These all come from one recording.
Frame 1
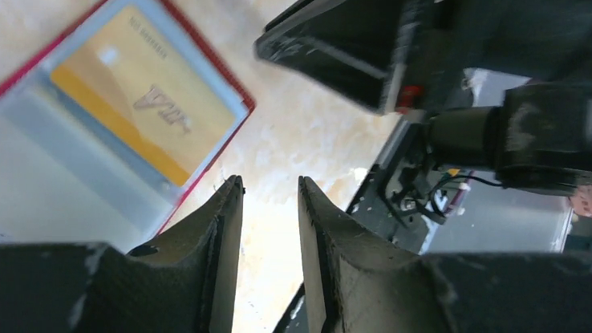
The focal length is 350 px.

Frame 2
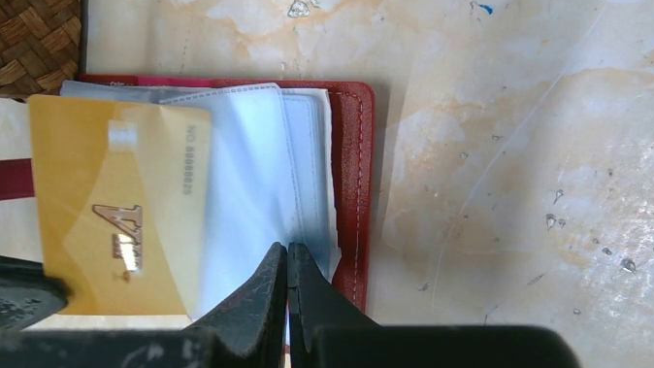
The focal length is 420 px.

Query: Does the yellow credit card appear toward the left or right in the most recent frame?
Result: Left
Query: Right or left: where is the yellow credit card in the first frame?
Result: Left
